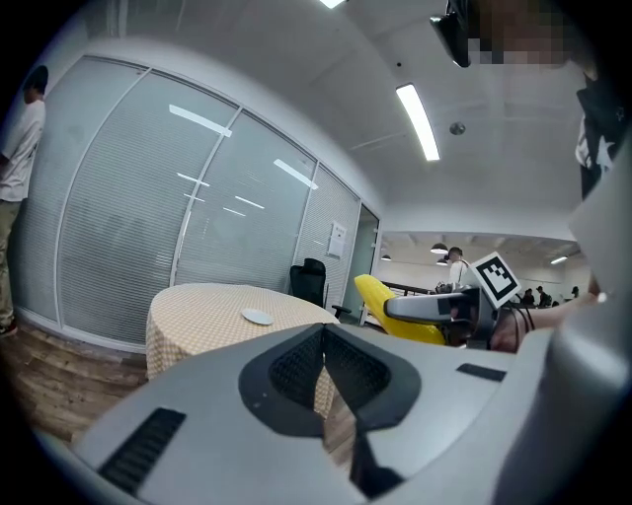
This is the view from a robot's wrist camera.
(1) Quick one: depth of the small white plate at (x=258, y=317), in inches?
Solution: 24.3
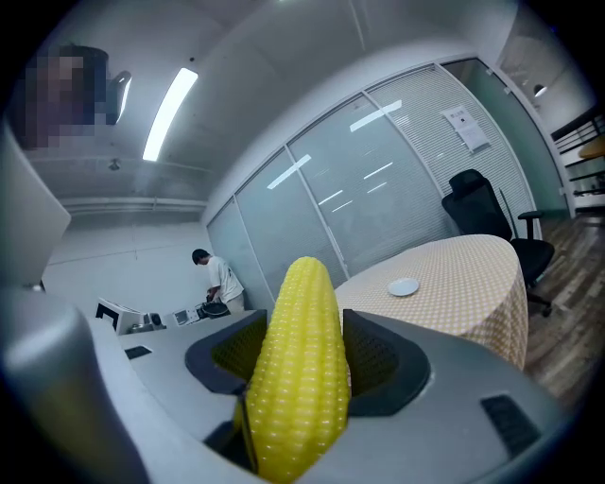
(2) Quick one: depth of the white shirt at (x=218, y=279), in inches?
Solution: 72.4
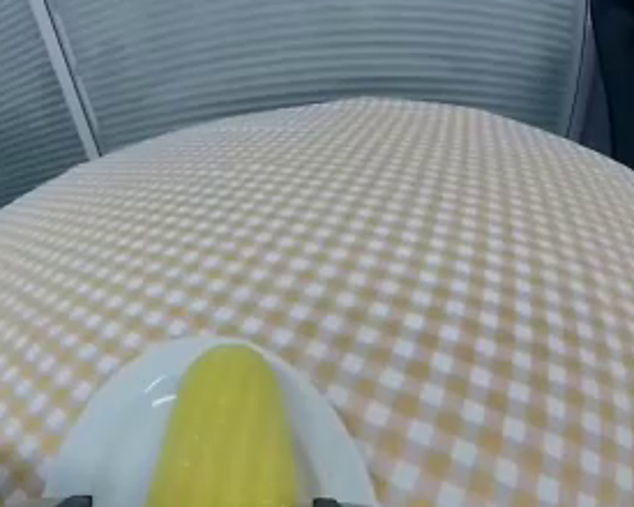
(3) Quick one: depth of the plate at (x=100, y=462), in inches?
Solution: 4.0
